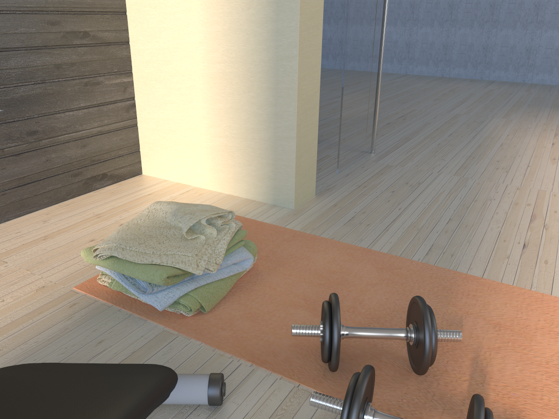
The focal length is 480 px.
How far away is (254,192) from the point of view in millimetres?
2127

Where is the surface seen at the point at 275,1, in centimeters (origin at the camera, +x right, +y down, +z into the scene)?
(-1, -77, 179)

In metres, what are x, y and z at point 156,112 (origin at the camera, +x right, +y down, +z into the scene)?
(-0.58, -0.46, 2.27)

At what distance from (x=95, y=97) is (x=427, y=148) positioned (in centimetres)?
195

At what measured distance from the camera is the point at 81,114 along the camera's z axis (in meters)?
2.08

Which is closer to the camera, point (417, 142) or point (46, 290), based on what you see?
point (46, 290)

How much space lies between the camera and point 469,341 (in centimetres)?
123

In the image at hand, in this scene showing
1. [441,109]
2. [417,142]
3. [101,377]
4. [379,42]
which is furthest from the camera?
[441,109]

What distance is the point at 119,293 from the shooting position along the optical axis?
1413 millimetres

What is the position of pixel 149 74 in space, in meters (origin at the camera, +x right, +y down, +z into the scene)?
(-0.59, -0.62, 2.22)

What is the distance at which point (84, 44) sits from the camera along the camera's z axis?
202cm

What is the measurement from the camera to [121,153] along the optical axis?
2.31 metres

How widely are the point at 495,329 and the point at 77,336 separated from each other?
1.08 meters

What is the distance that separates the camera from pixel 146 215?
1.54 metres

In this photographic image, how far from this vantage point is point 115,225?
1.87 metres

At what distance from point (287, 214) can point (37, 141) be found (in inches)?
41.0

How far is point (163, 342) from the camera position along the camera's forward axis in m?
1.21

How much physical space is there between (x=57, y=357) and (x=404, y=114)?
345cm

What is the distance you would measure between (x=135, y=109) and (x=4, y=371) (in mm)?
1671

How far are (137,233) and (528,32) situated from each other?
239 inches

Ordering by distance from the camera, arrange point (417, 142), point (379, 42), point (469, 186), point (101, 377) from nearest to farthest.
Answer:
point (101, 377), point (469, 186), point (379, 42), point (417, 142)

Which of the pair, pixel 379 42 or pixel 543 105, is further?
pixel 543 105

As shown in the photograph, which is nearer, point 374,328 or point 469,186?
point 374,328
